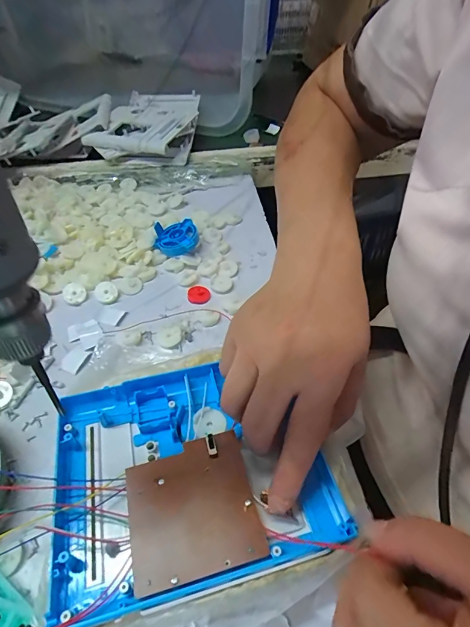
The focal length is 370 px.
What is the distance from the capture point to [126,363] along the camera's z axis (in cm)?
32.0

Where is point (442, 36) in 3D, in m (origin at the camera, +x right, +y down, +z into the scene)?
(0.133, -0.178, 0.239)

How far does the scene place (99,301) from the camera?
38.4cm

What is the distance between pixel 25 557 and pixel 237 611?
14.2 centimetres

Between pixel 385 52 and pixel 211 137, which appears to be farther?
pixel 211 137

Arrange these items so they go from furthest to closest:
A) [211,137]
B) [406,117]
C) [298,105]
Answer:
[211,137]
[298,105]
[406,117]

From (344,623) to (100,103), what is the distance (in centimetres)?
72.0

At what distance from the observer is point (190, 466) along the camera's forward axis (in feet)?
0.77

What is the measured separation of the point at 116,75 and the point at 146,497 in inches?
33.99

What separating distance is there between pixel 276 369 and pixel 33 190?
1.506ft

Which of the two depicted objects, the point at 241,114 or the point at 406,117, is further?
the point at 241,114

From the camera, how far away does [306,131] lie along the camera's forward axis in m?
0.32

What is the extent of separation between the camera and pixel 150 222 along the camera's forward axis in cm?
47.8

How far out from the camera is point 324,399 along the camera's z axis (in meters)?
0.21

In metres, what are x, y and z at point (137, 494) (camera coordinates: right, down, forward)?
(-0.058, 0.108, 0.222)

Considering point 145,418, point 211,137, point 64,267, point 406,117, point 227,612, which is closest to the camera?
point 227,612

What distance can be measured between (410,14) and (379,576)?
34.5 centimetres

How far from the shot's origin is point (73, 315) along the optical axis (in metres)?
0.38

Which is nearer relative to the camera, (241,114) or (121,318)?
(121,318)

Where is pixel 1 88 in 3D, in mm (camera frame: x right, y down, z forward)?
(-458, -440, 728)

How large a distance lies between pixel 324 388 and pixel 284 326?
41mm

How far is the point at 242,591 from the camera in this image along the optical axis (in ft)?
0.63

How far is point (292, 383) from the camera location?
20.9 cm
